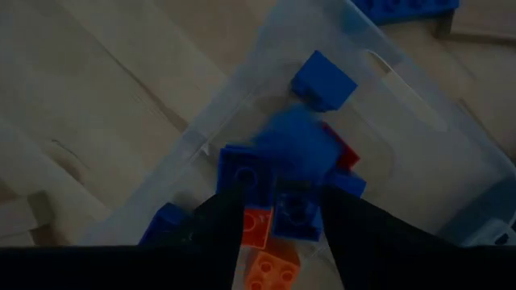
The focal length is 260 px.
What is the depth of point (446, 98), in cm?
18.4
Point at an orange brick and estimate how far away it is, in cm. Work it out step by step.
Position in the image: (272, 265)
Edges: (247, 264), (299, 264)
Size in the image = 299 - 247 = 52 px
Physical size ≈ 3.6 cm
Depth = focal length * physical size / size in the image = 260 * 3.6 / 52 = 18.0 cm
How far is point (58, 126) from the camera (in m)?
0.195
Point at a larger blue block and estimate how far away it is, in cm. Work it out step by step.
Position in the image: (385, 11)
Edges: (363, 12), (451, 12)
Size in the image = 451 - 363 = 88 px
Physical size ≈ 5.7 cm
Depth = focal length * physical size / size in the image = 260 * 5.7 / 88 = 16.8 cm
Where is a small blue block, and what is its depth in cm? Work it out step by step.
Position in the image: (321, 84)
Edges: (301, 68), (343, 103)
Size in the image = sqrt((343 - 301)^2 + (103 - 68)^2) = 55 px
Physical size ≈ 3.2 cm
Depth = focal length * physical size / size in the image = 260 * 3.2 / 55 = 15.1 cm
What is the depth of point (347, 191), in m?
0.133
